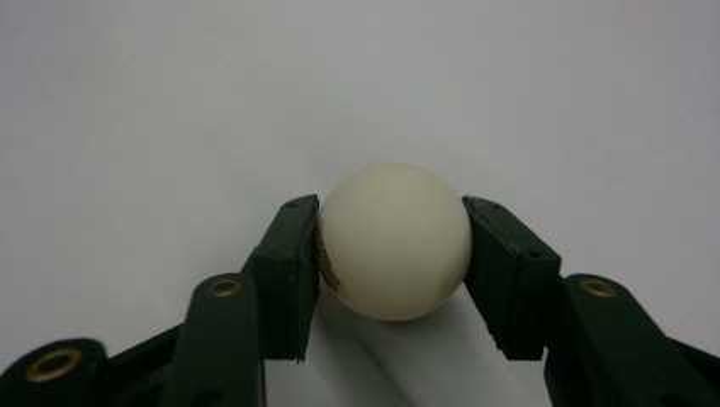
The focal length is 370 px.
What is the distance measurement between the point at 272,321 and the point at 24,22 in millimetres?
167

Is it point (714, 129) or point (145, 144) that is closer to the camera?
point (145, 144)

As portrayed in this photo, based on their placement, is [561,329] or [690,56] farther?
[690,56]

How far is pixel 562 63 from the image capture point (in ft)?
0.538

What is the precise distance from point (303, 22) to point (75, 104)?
0.093 m

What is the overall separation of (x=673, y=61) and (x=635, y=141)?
6.0 centimetres

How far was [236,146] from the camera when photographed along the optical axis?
0.423ft

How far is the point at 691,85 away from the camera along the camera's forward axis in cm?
16.5

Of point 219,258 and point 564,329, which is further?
point 219,258

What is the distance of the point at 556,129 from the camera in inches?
5.76

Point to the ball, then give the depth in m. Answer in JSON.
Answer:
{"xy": [394, 241], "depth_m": 0.072}

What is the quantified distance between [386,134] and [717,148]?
137 millimetres

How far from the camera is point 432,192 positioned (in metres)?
0.080

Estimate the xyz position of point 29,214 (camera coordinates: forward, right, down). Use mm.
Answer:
(112, -100, 4)

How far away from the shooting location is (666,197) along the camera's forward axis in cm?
13.7

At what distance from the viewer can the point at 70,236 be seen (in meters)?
0.110

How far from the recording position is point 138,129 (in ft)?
0.422

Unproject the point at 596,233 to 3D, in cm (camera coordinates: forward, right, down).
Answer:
(12.7, 8.2, 1.0)
